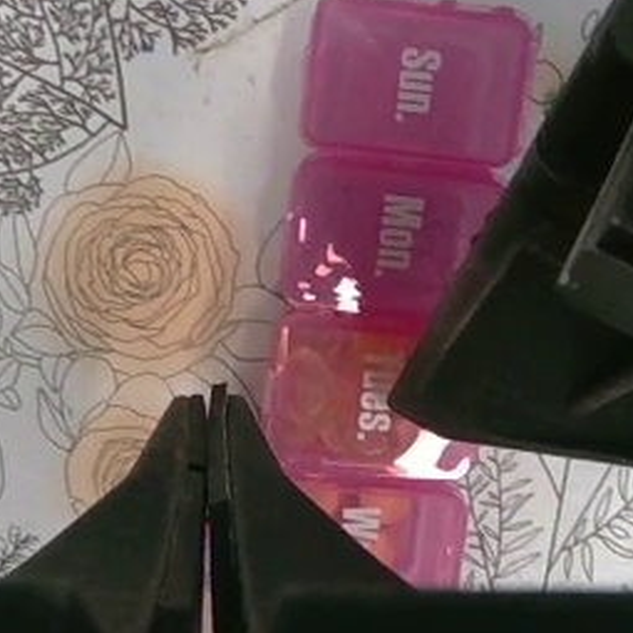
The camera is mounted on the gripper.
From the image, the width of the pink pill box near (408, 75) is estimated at 2.6 centimetres.
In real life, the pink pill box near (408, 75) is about 3.8 centimetres long.
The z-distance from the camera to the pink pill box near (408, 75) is 16.9 centimetres.
